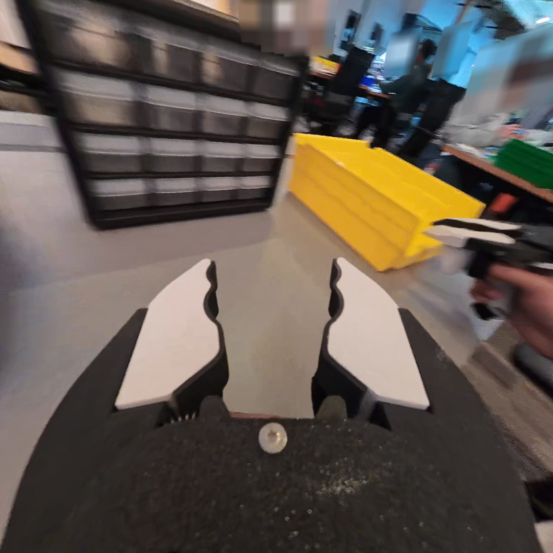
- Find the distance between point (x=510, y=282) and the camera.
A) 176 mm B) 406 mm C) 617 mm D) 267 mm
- D
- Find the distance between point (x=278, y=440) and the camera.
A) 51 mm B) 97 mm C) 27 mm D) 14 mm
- A
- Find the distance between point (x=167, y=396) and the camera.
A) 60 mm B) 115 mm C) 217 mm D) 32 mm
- A
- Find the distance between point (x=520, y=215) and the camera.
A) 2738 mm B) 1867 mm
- B
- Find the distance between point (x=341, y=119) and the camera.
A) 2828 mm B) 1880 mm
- A
